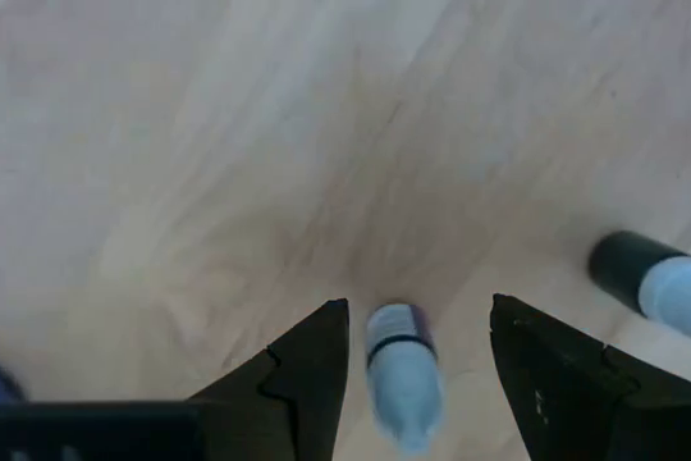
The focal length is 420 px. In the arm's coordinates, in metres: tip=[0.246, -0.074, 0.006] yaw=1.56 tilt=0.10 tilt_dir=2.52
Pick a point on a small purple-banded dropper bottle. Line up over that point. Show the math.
Small purple-banded dropper bottle: pixel (401, 372)
Going straight down, the gripper lands at: (416, 306)
Offset right in the image ≈ -0.007 m
Offset up in the image ≈ -0.005 m
Image right, in the arm's axes = (cos(yaw), sin(yaw)) = (cos(1.56), sin(1.56)) = (0.011, 1.000)
Image up, in the arm's axes = (-sin(yaw), cos(yaw)) = (-1.000, 0.011)
Move = offset right × image right + offset up × image up = -0.007 × (0.011, 1.000) + (-0.005) × (-1.000, 0.011) = (0.005, -0.007) m
New position = tip + move = (0.246, -0.074) + (0.005, -0.007) = (0.251, -0.081) m
Length of the move = √(0.005² + (-0.007)²) = 0.009 m
Lined up already (within 0.02 m)? 0.009 < 0.02, so yes
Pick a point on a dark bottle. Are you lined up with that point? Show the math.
Dark bottle: pixel (682, 282)
Going straight down, the gripper lands at: (416, 306)
Offset right in the image ≈ 0.056 m
Offset up in the image ≈ 0.013 m
Image right, in the arm's axes = (cos(yaw), sin(yaw)) = (cos(1.56), sin(1.56)) = (0.011, 1.000)
Image up, in the arm's axes = (-sin(yaw), cos(yaw)) = (-1.000, 0.011)
Move = offset right × image right + offset up × image up = 0.056 × (0.011, 1.000) + 0.013 × (-1.000, 0.011) = (-0.012, 0.056) m
New position = tip + move = (0.246, -0.074) + (-0.012, 0.056) = (0.234, -0.018) m
Length of the move = √((-0.012)² + 0.056²) = 0.057 m
Lined up (within 0.02 m)? 0.057 ≥ 0.02, so no
